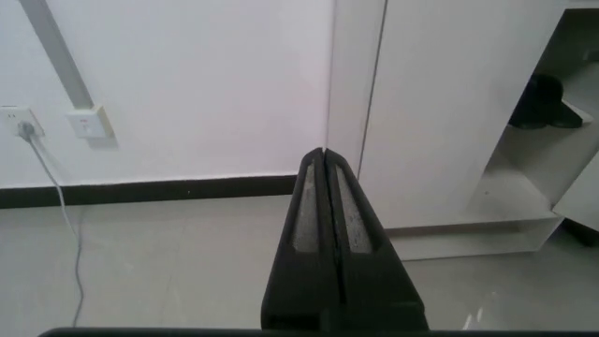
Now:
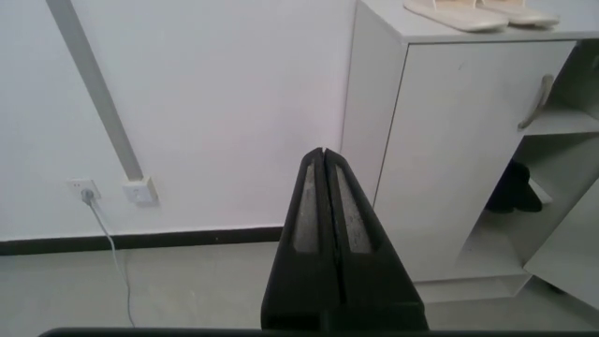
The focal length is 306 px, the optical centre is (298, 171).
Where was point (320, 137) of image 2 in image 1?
[304, 51]
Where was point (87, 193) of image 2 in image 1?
[25, 126]
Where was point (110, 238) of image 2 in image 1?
[60, 190]
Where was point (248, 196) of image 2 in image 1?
[222, 133]
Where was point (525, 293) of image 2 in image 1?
[549, 246]
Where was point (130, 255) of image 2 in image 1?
[85, 212]
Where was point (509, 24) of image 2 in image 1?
out of view
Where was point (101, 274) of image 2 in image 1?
[48, 232]
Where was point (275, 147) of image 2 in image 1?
[250, 65]
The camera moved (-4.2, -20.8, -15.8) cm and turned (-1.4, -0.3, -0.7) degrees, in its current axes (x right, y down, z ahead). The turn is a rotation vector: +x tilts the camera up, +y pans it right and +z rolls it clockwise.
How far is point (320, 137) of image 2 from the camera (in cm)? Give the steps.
Match in image 1: (304, 51)
Lens distortion: small
Without the rotation = (304, 51) rotated by (1.4, 0.3, 0.7) degrees = (307, 42)
Shift in y = 42 - 137 = -95 px
Pixels from centre = 42 - 171 = -129 px
Depth = (focal length * move down - pixels from centre * move ahead) / shift = (306 * (-20.8) - (-129) * (-15.8)) / (-95) = (-6364.8 - 2038.2) / (-95) = -8403 / (-95) = 88.5 cm
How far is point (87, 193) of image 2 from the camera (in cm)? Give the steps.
Match in image 1: (25, 126)
Lens distortion: small
Without the rotation = (25, 126) rotated by (1.4, 0.3, 0.7) degrees = (27, 115)
Shift in y = 115 - 193 = -78 px
Pixels from centre = 115 - 171 = -56 px
Depth = (focal length * move down - pixels from centre * move ahead) / shift = (306 * (-20.8) - (-56) * (-15.8)) / (-78) = (-6364.8 - 884.8) / (-78) = -7249.6 / (-78) = 92.9 cm
